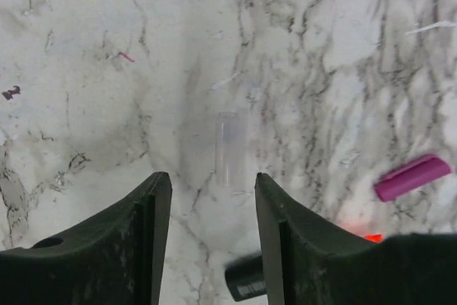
Q1. The distance from the gripper fingertips to the magenta cap is what? Round it.
A1. About 13 cm.

